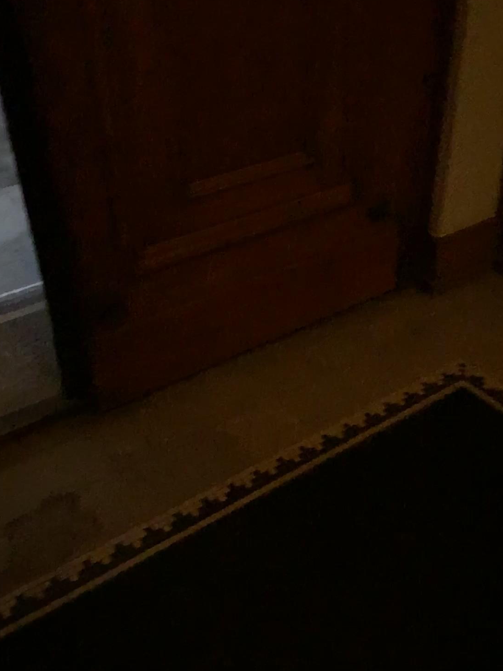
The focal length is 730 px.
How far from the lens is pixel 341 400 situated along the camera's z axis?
220 centimetres

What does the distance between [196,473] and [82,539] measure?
0.34 meters

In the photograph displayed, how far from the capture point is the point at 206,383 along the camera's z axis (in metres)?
2.29

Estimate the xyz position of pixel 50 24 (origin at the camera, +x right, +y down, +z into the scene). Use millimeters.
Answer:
(-436, -678, 1581)

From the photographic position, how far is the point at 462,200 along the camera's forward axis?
8.42 feet

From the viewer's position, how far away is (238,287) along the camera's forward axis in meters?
2.26

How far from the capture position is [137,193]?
1.91 metres

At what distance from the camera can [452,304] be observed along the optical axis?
8.56 ft

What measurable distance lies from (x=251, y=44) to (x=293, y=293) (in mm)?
817

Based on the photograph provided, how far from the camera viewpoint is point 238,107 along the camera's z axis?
1.96 meters

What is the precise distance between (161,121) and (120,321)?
57 centimetres

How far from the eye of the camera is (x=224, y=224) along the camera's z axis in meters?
2.12

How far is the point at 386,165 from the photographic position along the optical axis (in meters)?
2.36

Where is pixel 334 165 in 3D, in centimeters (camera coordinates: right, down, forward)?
(26, -53, 224)

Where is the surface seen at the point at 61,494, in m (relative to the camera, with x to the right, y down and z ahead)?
(-0.49, 0.41, 1.94)

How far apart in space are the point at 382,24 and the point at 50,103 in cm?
101
